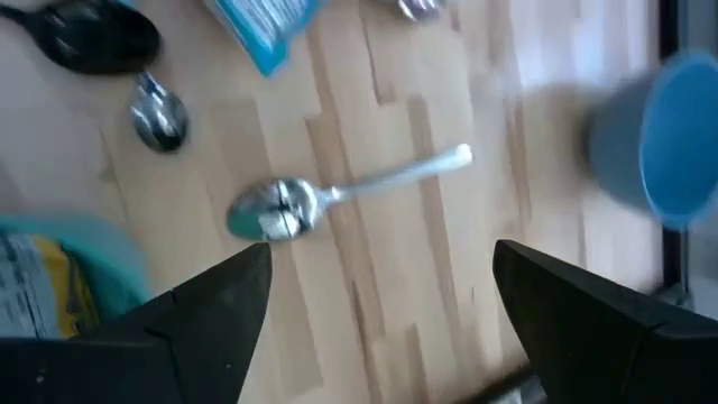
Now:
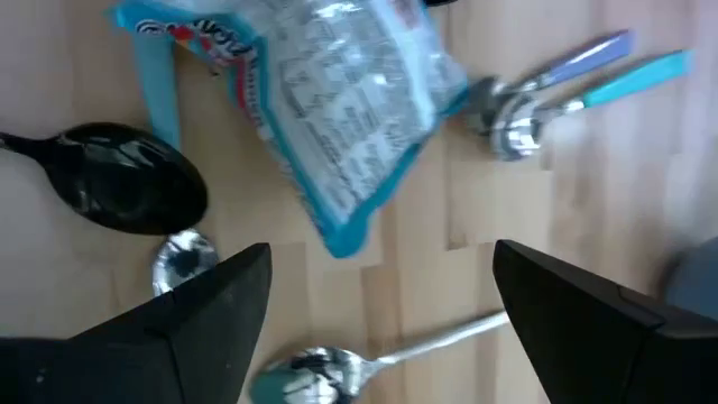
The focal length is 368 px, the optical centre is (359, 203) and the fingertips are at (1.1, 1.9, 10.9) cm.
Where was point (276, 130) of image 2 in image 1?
out of view
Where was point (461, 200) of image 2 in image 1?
[383, 59]
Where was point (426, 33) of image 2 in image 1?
out of view
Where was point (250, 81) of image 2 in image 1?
out of view
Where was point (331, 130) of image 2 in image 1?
out of view
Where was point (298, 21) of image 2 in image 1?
out of view
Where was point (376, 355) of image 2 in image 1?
[328, 186]
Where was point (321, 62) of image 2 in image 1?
out of view
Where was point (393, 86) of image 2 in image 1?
out of view
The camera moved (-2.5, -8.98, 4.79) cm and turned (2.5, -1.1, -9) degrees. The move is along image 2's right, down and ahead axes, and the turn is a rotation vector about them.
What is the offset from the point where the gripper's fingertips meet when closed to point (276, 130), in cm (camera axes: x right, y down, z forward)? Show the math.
Match in image 1: out of view, so can't triangulate
Depth ~ 13.5 cm
Right of the camera = (x - centre x) * depth / focal length = (276 - 359) * 13.5 / 368 = -3.0 cm
Down from the camera = (y - centre y) * depth / focal length = (130 - 203) * 13.5 / 368 = -2.7 cm
Offset = (right, down, depth) - fingertips = (-3.0, -2.7, 13.5) - (1.1, 1.9, 10.9) = (-4.1, -4.6, 2.6) cm
Between the fingers? no
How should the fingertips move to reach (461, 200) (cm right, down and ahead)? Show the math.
Match in image 1: (383, 59)
Lens distortion: small
With the camera's turn undone = (383, 59) rotated by (-2.5, 1.1, 9) degrees = (410, 83)
Shift in y = 83 - 200 = -117 px
Pixels from centre = 83 - 203 = -120 px
Depth = (focal length * move down - pixels from centre * move ahead) / shift = (368 * (-8.98) - (-120) * 4.79) / (-117) = (-3304.64 - (-574.8)) / (-117) = -2729.84 / (-117) = 23.3 cm
Right of the camera = (x - centre x) * depth / focal length = (461 - 359) * 23.3 / 368 = 6.5 cm
Down from the camera = (y - centre y) * depth / focal length = (200 - 203) * 23.3 / 368 = -0.2 cm
Offset = (right, down, depth) - fingertips = (6.5, -0.2, 23.3) - (1.1, 1.9, 10.9) = (5.4, -2.1, 12.4) cm
Between the fingers? no
